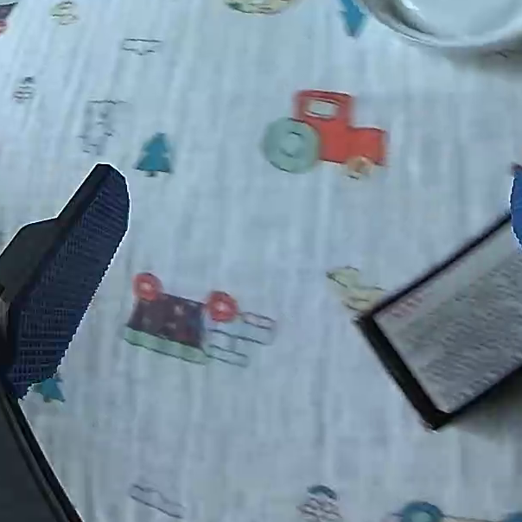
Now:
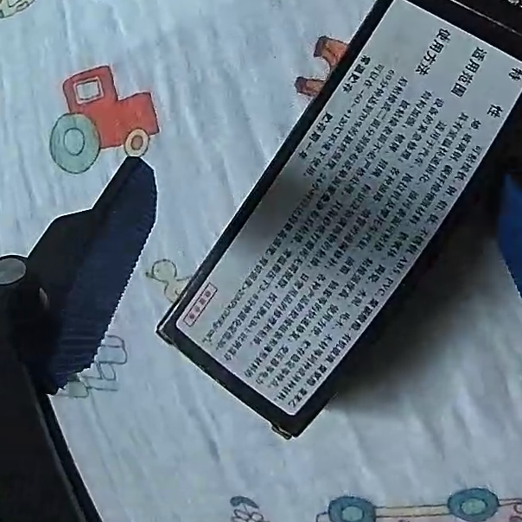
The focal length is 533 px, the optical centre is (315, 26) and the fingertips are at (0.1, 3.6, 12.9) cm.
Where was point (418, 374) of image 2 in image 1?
out of view
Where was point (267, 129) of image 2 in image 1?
[481, 194]
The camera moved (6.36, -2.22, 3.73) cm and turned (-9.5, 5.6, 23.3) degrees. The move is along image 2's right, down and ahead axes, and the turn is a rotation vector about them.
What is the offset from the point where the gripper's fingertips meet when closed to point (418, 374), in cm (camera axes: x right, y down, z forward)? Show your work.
Match in image 1: out of view, so can't triangulate
Depth by eye ≈ 10.8 cm
Right of the camera ≈ 2.5 cm
Down from the camera ≈ 8.5 cm
From the fingertips = (right, down, depth) − fingertips = (2.5, 8.5, 10.8) − (0.1, 3.6, 12.9) = (2.4, 4.9, -2.1) cm
Would closing now pinch that exact spot? no
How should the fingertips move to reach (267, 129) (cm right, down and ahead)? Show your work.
Match in image 1: (481, 194)
Lens distortion: too large to triangulate
Depth by eye ≈ 14.0 cm
Right of the camera = (x − centre x) × depth / focal length = (267 − 315) × 14.0 / 533 = -1.3 cm
Down from the camera = (y − centre y) × depth / focal length = (129 − 26) × 14.0 / 533 = 2.7 cm
From the fingertips = (right, down, depth) − fingertips = (-1.3, 2.7, 14.0) − (0.1, 3.6, 12.9) = (-1.4, -0.9, 1.1) cm
Would closing now pinch that exact spot? maybe
